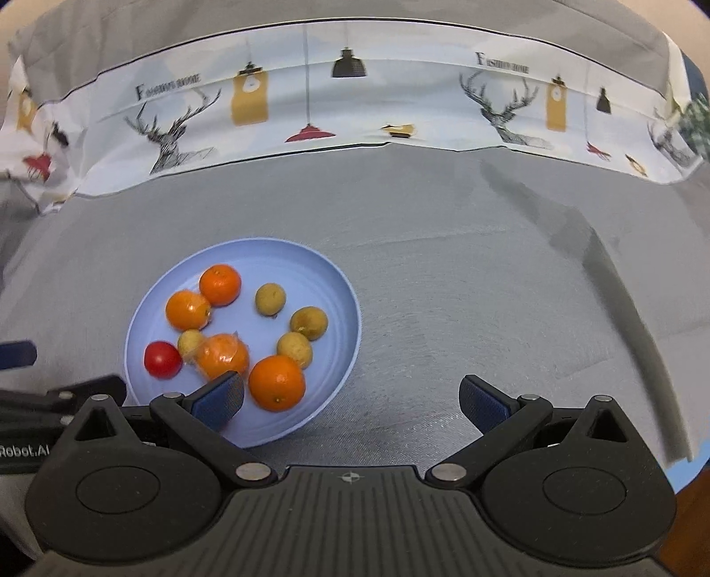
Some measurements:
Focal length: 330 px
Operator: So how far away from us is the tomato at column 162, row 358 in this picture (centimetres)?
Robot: 22.7 cm
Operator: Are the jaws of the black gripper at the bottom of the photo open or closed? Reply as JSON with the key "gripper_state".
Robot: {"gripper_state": "open"}
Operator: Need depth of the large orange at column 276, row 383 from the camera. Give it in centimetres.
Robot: 21.0 cm
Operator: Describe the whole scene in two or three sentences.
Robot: A round, pale blue-purple plate holding orange, red and yellowish-green round fruits sits on a grey tablecloth. The cloth has a white printed band with deer heads, hanging lamps and clocks along the far side. A black gripper with two open fingers reaches in from the bottom of the view, and part of another dark device shows at the left.
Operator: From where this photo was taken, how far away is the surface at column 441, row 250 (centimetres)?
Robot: 33.6 cm
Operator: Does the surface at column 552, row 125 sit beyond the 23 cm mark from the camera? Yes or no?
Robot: yes
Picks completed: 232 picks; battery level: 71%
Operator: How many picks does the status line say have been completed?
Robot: 232 picks
